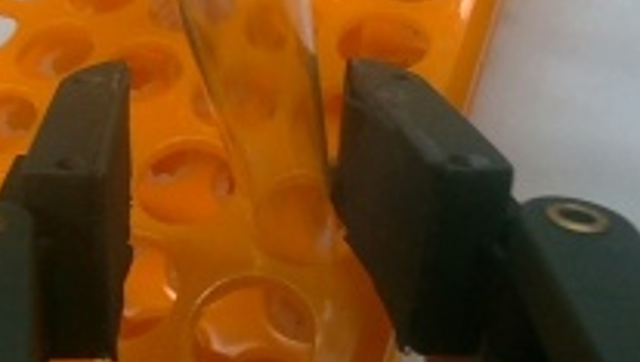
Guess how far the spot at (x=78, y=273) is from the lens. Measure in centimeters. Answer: 7.4 cm
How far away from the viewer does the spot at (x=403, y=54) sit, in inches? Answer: 5.6 in
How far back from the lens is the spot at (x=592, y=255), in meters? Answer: 0.071 m
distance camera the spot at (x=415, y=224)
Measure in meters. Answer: 0.078 m
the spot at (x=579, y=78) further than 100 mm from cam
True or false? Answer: true
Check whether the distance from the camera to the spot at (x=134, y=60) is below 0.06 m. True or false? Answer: false
